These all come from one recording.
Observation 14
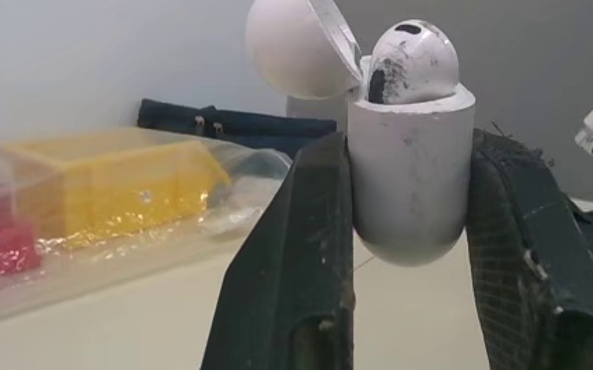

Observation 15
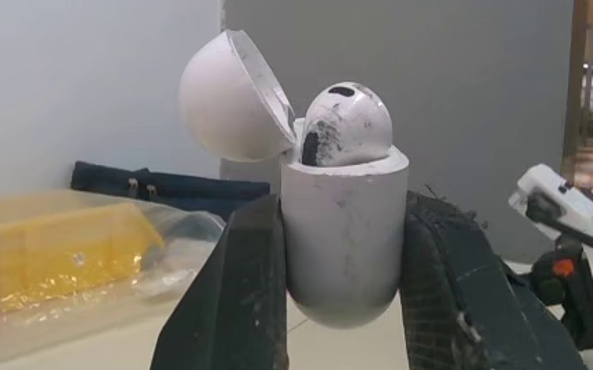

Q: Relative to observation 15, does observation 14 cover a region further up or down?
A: Down
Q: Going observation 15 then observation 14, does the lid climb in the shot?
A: Yes
